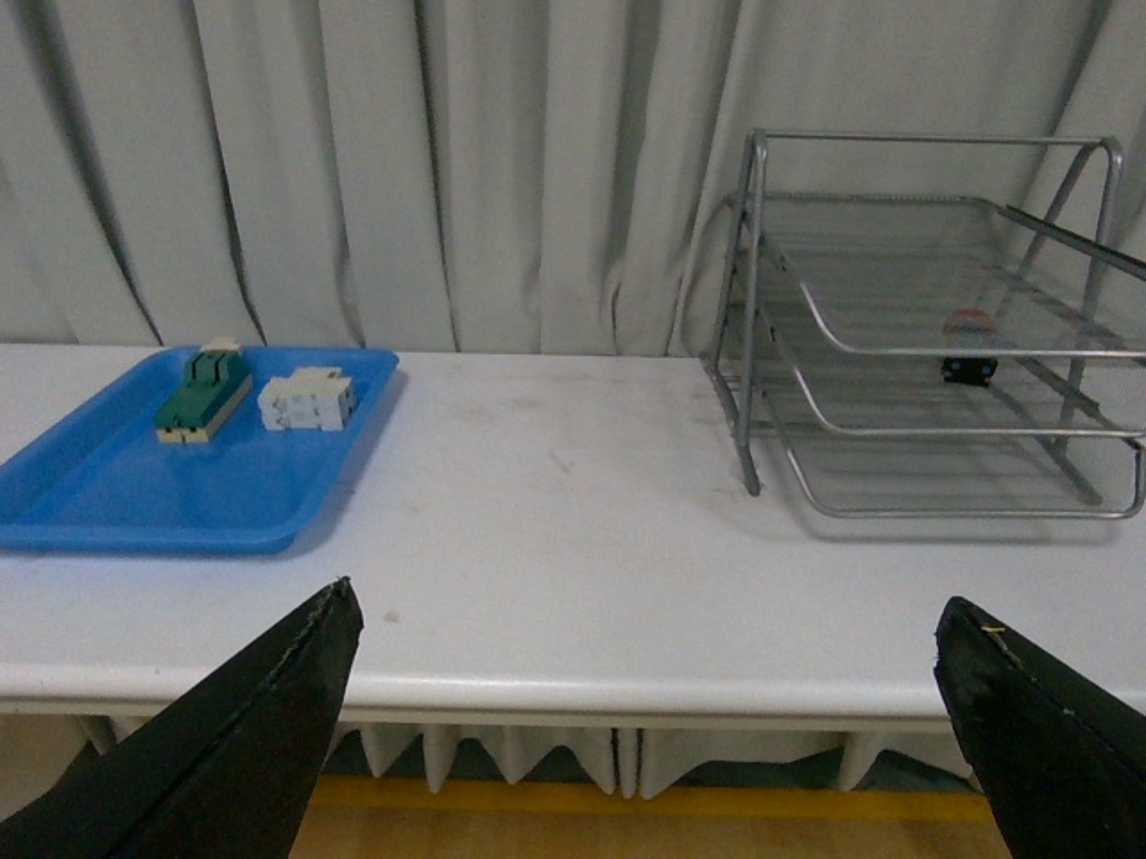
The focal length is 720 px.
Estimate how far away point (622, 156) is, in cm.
69.2
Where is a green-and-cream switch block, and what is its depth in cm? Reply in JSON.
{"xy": [203, 392], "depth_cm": 65.8}
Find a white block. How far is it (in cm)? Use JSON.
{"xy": [301, 399], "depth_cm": 64.5}
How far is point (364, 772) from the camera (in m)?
1.190
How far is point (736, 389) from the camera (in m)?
0.737
